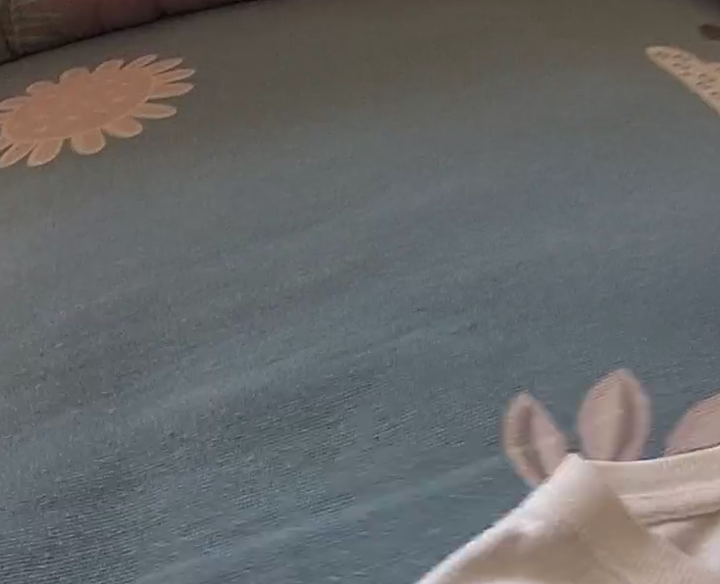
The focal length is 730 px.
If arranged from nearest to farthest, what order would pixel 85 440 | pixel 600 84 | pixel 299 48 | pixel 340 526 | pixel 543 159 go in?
1. pixel 340 526
2. pixel 85 440
3. pixel 543 159
4. pixel 600 84
5. pixel 299 48

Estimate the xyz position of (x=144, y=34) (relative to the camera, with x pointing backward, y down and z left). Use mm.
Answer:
(-526, -204, 167)

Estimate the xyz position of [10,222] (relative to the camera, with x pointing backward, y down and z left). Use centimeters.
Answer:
(-34.4, -4.2, 17.8)

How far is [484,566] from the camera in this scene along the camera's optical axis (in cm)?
18.2

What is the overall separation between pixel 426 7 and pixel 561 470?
41.1 centimetres

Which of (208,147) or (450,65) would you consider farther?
(450,65)

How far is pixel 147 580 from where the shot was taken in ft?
0.644

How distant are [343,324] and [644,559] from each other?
5.30 inches

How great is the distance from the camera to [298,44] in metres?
0.473

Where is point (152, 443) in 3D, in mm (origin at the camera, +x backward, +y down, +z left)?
(-234, 48, 70)

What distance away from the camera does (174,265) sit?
30.2cm

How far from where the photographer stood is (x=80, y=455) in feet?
0.761

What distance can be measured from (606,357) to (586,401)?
22 mm

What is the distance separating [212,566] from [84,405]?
8.5cm

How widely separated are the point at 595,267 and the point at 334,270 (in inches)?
4.07

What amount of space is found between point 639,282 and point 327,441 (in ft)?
0.449

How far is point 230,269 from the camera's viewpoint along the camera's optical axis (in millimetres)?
296

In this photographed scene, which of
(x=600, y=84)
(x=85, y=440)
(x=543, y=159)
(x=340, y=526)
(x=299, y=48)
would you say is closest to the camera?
(x=340, y=526)

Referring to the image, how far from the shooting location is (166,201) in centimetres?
33.9

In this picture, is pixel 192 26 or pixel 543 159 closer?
pixel 543 159

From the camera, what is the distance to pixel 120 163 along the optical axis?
1.223 feet

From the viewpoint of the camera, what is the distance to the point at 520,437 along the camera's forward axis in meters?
0.222

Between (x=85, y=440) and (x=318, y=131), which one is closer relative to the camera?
(x=85, y=440)
